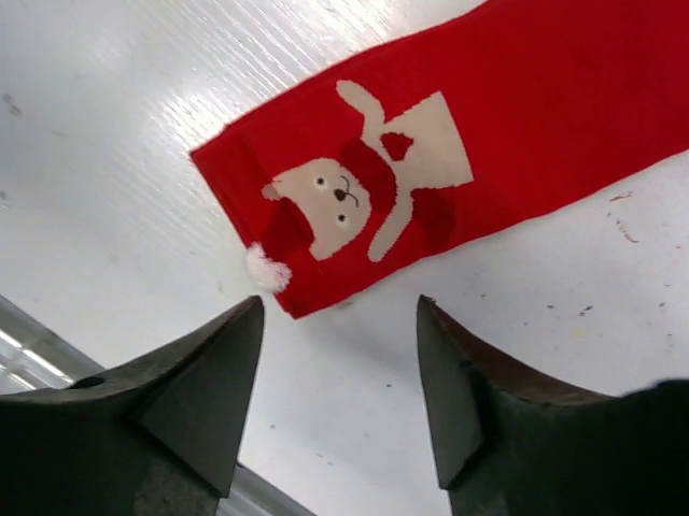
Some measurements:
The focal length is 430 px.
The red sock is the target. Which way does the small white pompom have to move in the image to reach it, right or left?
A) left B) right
B)
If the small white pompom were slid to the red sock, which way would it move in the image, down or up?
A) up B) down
A)
